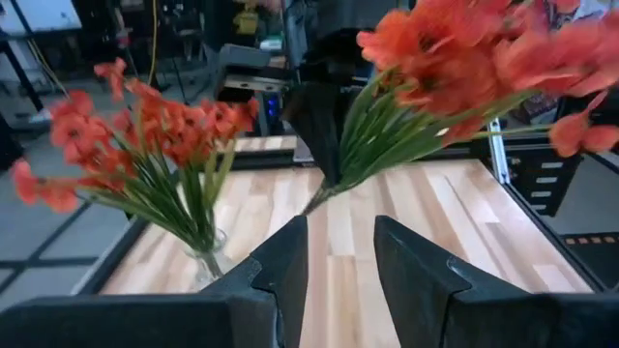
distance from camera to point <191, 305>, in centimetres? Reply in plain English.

Measured from the camera, point <191, 305> is 3.5 centimetres away.

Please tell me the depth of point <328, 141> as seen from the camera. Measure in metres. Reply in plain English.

Point <328, 141> has a depth from the camera of 0.243 metres.

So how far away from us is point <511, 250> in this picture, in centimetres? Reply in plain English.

The camera sees point <511, 250> at a depth of 50.0 centimetres.

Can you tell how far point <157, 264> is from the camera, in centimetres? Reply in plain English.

The distance between the lens and point <157, 264> is 53.2 centimetres.

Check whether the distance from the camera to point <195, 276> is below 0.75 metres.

yes

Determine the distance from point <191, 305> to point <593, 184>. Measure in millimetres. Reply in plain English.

The vector from point <191, 305> to point <593, 184> has a length of 2689 millimetres.

